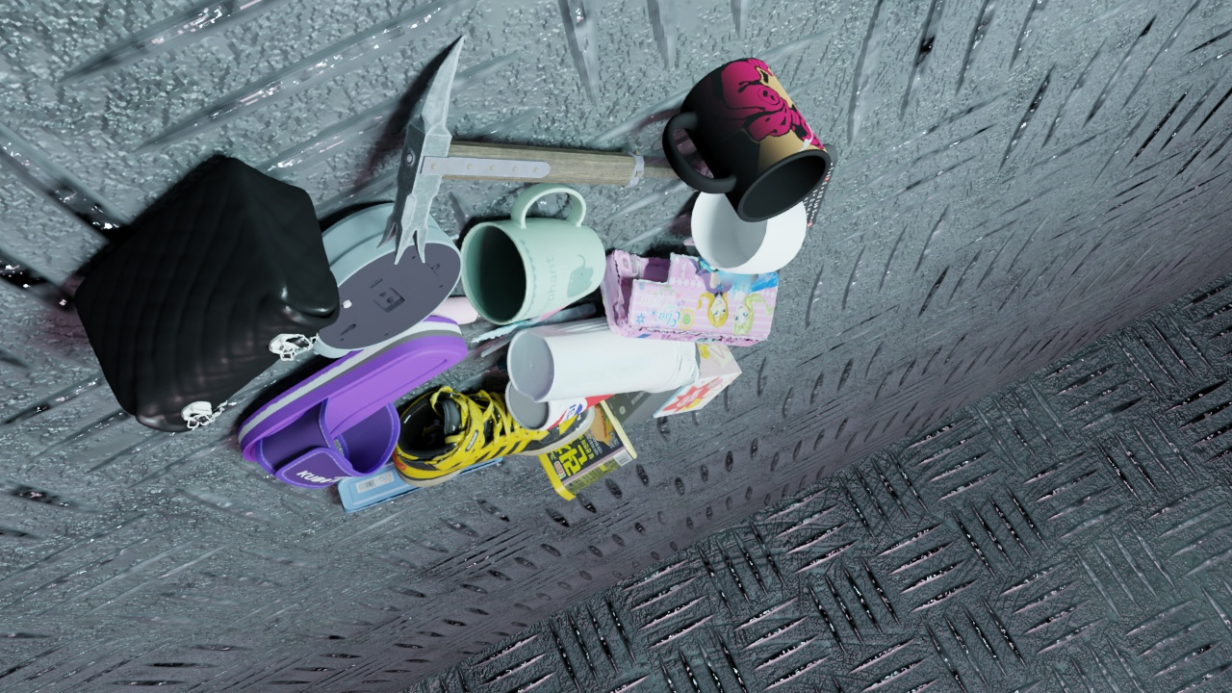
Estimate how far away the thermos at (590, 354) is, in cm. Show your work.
Opposite edges: (507, 365), (696, 349)
Actual size across the view ≈ 19.6 cm
Size in pixels = √((696 - 507)² + (365 - 349)²) = 190 px
Focal length ≈ 880 px
Distance = focal length × actual size / size in pixels = 880 × 19.6 / 190 = 90.8 cm
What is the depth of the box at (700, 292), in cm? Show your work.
Opposite edges: (600, 288), (776, 303)
Actual size across the view ≈ 18.1 cm
Size in pixels = √((776 - 600)² + (303 - 288)²) = 177 px
Distance = focal length × actual size / size in pixels = 880 × 18.1 / 177 = 90.0 cm
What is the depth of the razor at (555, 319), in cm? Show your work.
Opposite edges: (494, 365), (595, 303)
Actual size across the view ≈ 12.9 cm
Size in pixels = √((595 - 494)² + (365 - 303)²) = 119 px
Distance = focal length × actual size / size in pixels = 880 × 12.9 / 119 = 95.4 cm
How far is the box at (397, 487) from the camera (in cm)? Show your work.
Opposite edges: (345, 511), (500, 458)
Actual size across the view ≈ 20.3 cm
Size in pixels = √((500 - 345)² + (511 - 458)²) = 164 px
Distance = focal length × actual size / size in pixels = 880 × 20.3 / 164 = 108.9 cm
